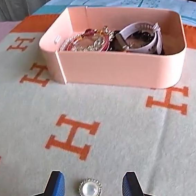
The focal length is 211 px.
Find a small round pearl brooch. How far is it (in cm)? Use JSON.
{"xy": [90, 189], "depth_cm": 17.4}
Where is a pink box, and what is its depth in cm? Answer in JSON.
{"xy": [118, 70], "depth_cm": 22.7}
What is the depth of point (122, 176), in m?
0.18
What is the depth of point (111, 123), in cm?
21.6
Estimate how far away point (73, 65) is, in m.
0.24
